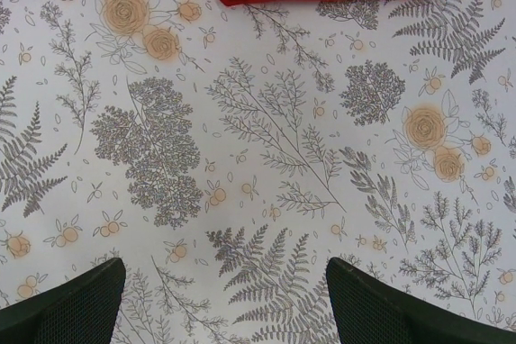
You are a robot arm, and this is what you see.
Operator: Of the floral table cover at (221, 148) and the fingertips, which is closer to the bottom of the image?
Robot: the fingertips
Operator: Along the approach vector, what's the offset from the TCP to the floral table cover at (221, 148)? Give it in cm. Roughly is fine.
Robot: 17 centimeters
